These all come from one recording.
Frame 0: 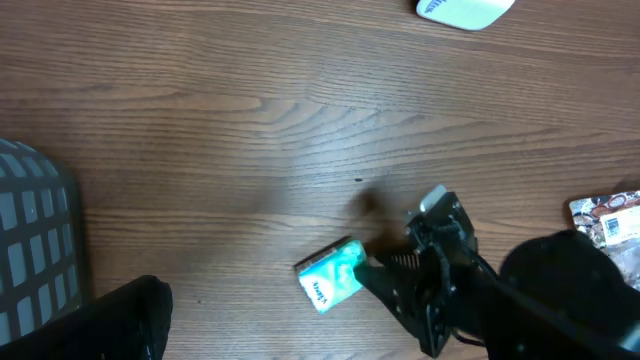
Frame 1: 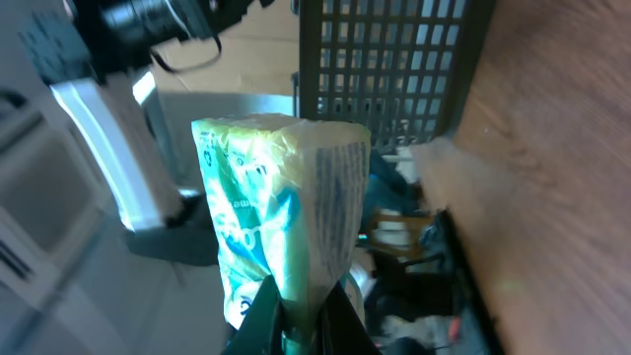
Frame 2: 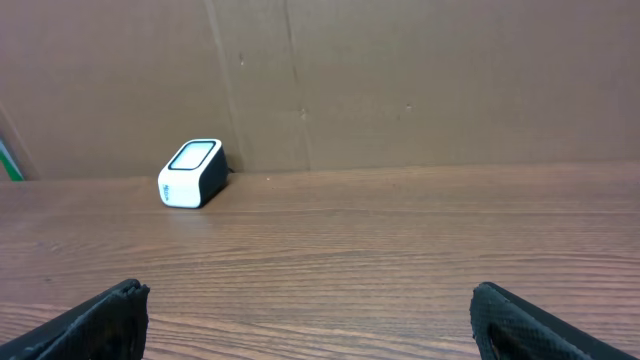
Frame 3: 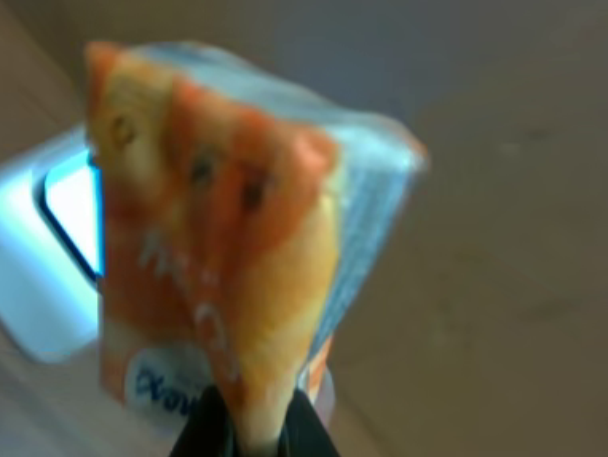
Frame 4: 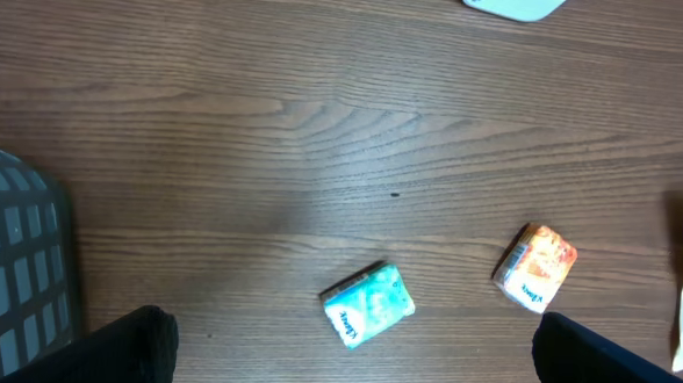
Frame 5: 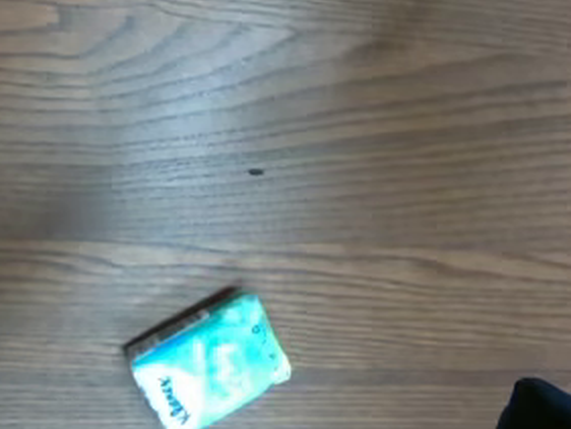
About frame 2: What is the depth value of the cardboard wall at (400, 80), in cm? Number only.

56.2

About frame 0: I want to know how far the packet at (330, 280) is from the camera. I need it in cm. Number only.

34.0

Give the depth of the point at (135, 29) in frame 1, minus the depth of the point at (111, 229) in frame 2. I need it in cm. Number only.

-24.1

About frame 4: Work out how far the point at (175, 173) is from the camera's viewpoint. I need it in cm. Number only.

33.8

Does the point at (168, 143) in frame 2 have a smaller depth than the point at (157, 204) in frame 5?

no

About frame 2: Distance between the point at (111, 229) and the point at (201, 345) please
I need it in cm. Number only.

34.0

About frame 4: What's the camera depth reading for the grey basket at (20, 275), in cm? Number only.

23.1

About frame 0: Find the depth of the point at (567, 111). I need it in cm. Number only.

41.4

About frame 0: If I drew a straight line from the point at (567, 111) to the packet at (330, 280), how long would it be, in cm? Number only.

37.1

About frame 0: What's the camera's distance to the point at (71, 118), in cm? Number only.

31.5

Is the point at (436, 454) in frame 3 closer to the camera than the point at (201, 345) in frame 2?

no

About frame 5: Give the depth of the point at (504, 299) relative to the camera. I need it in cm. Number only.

43.3

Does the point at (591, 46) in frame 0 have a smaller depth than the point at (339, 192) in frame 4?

no

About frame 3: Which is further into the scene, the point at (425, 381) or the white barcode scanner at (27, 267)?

point at (425, 381)

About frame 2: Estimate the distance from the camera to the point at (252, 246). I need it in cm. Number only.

44.9

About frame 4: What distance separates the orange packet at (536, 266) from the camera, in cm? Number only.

36.1

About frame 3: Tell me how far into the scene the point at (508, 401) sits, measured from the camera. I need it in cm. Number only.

37.8

